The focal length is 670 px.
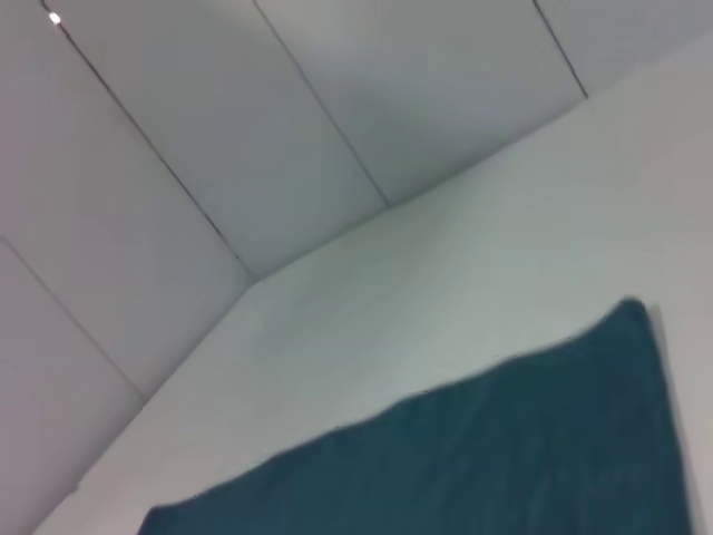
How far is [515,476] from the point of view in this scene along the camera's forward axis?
41.6 centimetres

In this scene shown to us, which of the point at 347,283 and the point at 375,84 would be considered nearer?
the point at 347,283

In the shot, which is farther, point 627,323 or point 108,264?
point 108,264

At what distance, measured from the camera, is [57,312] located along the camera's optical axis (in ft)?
3.702

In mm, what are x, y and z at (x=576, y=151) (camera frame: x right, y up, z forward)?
(280, 156, 890)

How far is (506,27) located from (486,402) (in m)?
0.738

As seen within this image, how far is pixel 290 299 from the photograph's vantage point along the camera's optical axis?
1.166 meters

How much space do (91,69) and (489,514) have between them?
124.7 cm

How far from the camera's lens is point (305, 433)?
2.182 ft

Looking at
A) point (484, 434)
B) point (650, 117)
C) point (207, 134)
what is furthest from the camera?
point (207, 134)

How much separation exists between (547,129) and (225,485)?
72.4 cm

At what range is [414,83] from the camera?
1141 mm

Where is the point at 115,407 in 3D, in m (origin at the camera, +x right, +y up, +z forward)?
(-0.418, -0.232, 1.150)

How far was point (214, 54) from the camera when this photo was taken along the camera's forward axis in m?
1.245

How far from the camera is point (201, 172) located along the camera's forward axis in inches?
54.46

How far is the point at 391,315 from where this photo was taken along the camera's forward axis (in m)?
0.793

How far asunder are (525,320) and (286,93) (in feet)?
2.607

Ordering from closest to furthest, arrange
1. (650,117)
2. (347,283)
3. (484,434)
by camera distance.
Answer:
(484,434)
(650,117)
(347,283)

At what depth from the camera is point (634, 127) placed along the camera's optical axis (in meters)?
0.827

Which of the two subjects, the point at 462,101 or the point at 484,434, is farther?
the point at 462,101

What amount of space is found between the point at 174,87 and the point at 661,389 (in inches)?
44.71

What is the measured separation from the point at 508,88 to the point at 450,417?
725 millimetres

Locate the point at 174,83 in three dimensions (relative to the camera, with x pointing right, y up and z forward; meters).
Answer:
(-0.362, 0.360, 1.305)
